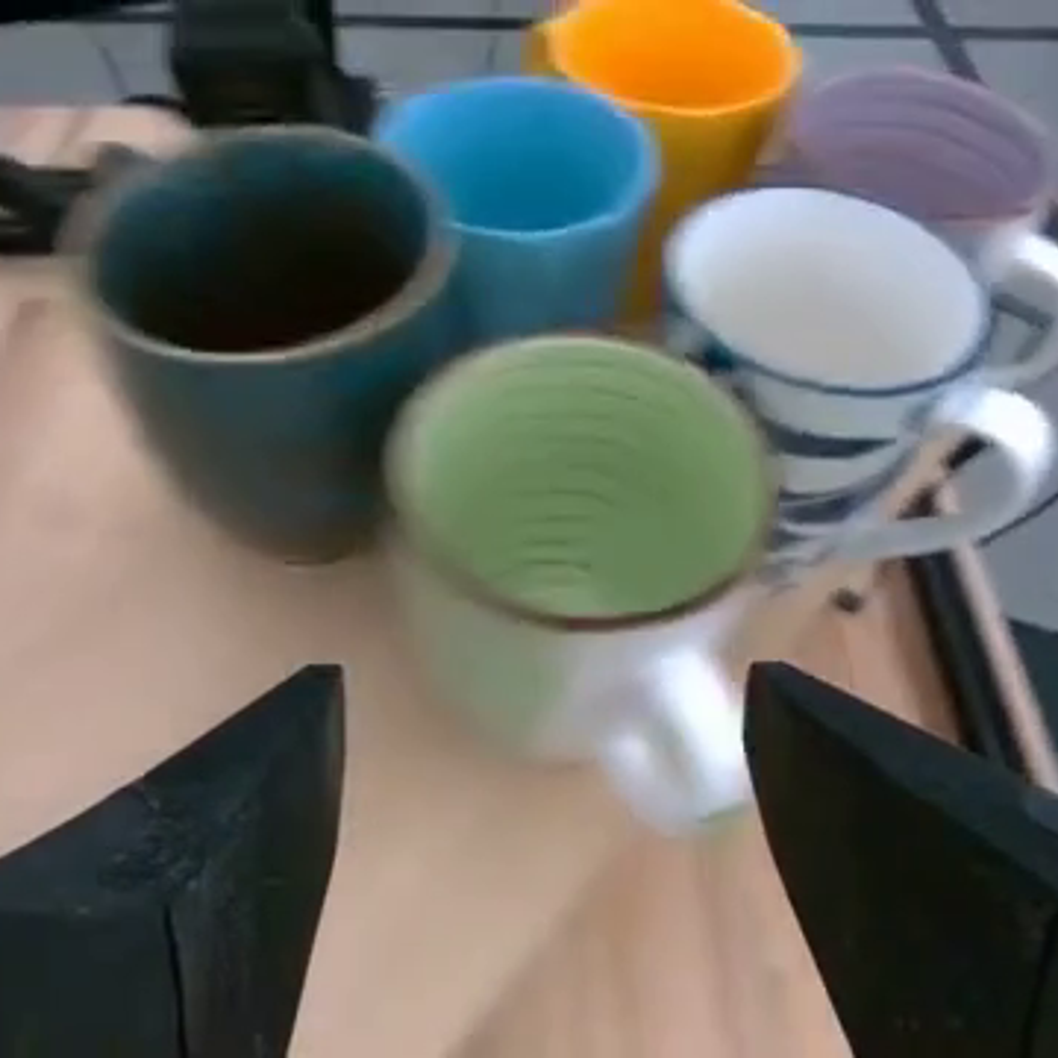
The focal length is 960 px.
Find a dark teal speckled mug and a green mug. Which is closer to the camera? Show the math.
Dark teal speckled mug: at (260, 248), depth ≈ 29.1 cm
Green mug: at (580, 483), depth ≈ 24.7 cm
Compare the depths: 24.7 < 29.1
Closer: green mug
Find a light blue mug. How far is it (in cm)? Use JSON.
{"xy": [542, 163], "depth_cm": 33.5}
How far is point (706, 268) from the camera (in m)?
0.250
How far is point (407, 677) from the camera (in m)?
0.297
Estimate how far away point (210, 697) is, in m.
0.291
